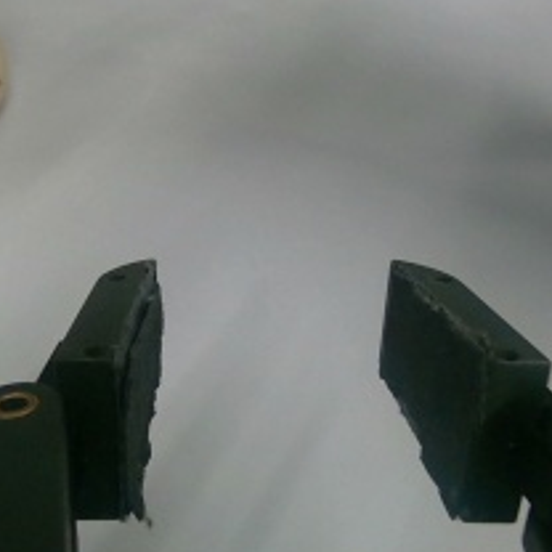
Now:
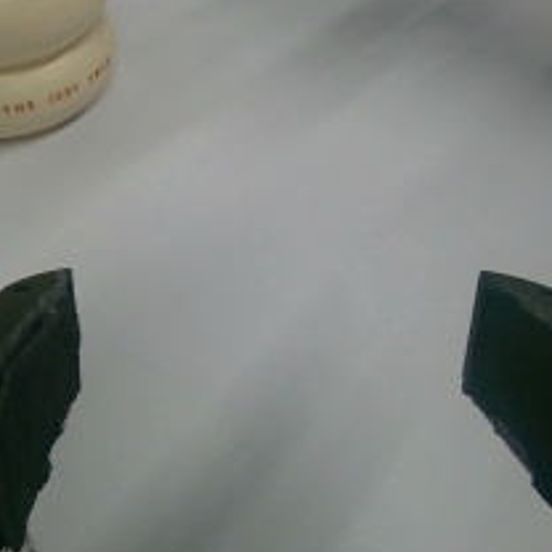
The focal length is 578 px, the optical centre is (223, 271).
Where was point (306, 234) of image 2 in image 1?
[212, 238]
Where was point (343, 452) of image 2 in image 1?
[260, 445]
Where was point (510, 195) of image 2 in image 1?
[405, 181]
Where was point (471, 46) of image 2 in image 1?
[360, 42]
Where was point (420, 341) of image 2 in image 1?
[328, 329]
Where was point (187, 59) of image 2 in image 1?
[83, 73]
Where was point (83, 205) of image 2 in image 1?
out of view
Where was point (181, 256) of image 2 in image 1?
[89, 271]
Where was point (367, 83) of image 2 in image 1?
[264, 85]
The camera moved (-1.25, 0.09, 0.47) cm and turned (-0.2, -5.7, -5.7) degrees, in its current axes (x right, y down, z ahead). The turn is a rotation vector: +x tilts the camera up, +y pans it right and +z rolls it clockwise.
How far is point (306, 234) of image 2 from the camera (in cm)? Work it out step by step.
Match in image 1: (212, 238)
Lens distortion: small
Without the rotation = (212, 238) rotated by (0.2, 5.7, 5.7) degrees = (273, 238)
Disparity in x = 273 − 306 = -33 px
Pixels from centre = 273 − 223 = 50 px
Depth = (focal length × move right − pixels from centre × move ahead) ÷ disparity = (578 × (-1.25) − 50 × 0.47) ÷ (-33) = (-722.5 − 23.5) ÷ (-33) = -746 ÷ (-33) = 22.6 cm
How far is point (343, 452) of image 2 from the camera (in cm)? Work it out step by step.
Match in image 1: (260, 445)
Lens distortion: small
Without the rotation = (260, 445) rotated by (0.2, 5.7, 5.7) degrees = (301, 450)
Disparity in x = 301 − 343 = -42 px
Pixels from centre = 301 − 223 = 78 px
Depth = (focal length × move right − pixels from centre × move ahead) ÷ disparity = (578 × (-1.25) − 78 × 0.47) ÷ (-42) = (-722.5 − 36.66) ÷ (-42) = -759.16 ÷ (-42) = 18.1 cm
